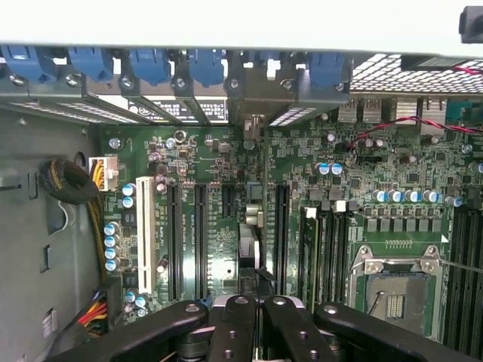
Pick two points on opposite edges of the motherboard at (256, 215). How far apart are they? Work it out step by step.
Real span: about 27.4 cm
Opposite edges: (105, 207), (454, 227)
Span in the image = sqrt((454 - 105)^2 + (227 - 207)^2) = 350 px
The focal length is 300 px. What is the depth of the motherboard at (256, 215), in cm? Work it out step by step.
Depth = focal length * real span / span in the image = 300 * 27.4 / 350 = 23.5 cm
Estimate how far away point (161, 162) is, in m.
0.22
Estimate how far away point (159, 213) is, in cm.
22.5
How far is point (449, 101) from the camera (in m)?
0.20
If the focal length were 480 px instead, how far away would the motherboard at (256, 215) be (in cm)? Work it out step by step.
Depth = focal length * real span / span in the image = 480 * 27.4 / 350 = 37.6 cm
